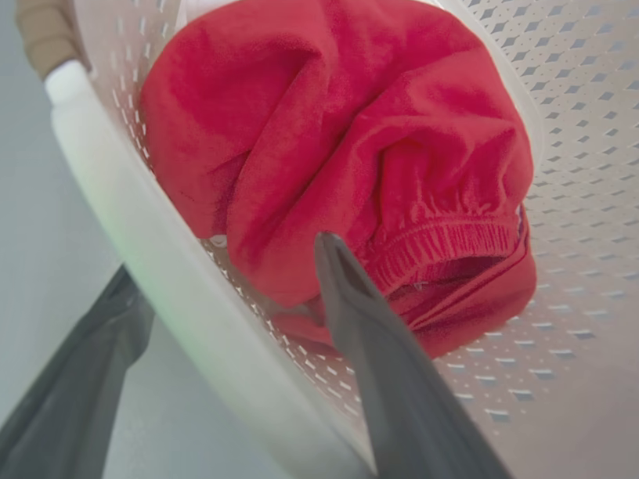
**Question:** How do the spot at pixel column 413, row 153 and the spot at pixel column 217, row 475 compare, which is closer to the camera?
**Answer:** The spot at pixel column 413, row 153.

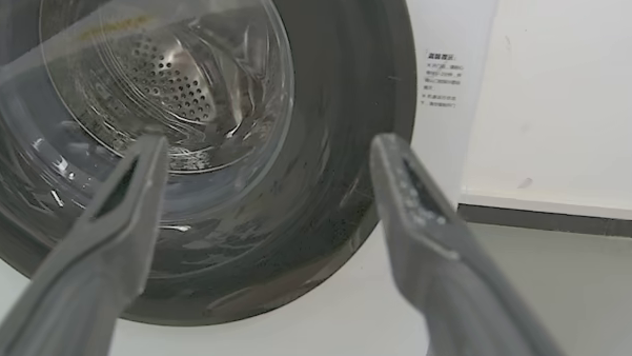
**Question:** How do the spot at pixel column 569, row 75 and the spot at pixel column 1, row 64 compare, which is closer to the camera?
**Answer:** The spot at pixel column 1, row 64.

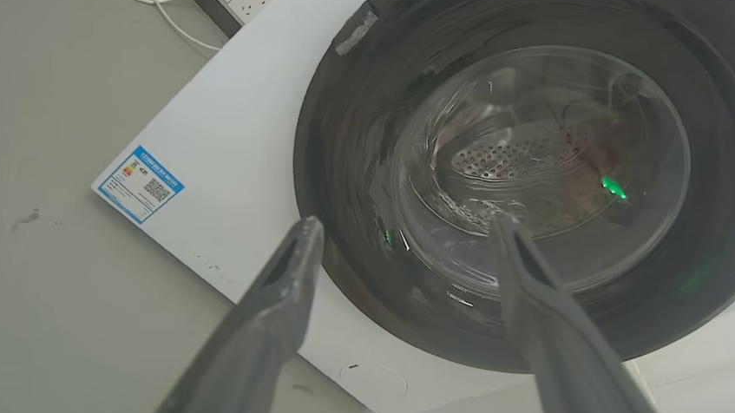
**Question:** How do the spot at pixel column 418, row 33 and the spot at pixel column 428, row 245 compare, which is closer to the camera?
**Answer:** The spot at pixel column 418, row 33.

